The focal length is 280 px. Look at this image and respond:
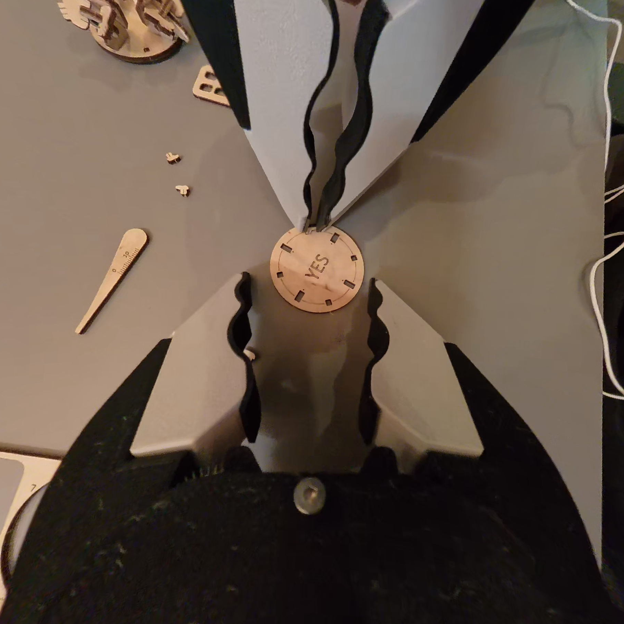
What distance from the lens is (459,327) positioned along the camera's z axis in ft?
0.522

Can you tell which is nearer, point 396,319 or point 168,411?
point 168,411

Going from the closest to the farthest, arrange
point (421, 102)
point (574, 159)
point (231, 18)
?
point (231, 18)
point (421, 102)
point (574, 159)

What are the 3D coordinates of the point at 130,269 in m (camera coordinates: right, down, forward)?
(-0.096, -0.023, 0.147)

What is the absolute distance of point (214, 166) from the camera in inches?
6.44

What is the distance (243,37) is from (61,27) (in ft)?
0.660

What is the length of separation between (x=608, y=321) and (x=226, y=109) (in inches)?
10.84

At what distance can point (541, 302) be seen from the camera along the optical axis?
16.8 centimetres

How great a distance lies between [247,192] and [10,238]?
123mm

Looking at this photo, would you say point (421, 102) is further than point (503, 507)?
Yes

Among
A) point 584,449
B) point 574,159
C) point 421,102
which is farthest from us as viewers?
point 574,159

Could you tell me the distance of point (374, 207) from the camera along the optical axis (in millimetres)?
169

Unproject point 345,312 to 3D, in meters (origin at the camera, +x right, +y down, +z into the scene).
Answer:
(0.019, 0.000, 0.154)

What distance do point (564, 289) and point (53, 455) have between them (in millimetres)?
288

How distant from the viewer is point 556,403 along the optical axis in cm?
15.6

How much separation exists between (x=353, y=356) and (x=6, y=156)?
0.219m

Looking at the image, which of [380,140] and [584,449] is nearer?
[380,140]

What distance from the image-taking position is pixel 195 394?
7.4 cm

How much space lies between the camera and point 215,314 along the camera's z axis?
0.104 metres

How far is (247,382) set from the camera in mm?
77

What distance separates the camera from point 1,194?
5.79 inches

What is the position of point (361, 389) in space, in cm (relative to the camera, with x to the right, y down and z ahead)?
(2.6, 4.0, 14.6)

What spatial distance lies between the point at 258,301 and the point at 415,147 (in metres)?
0.146
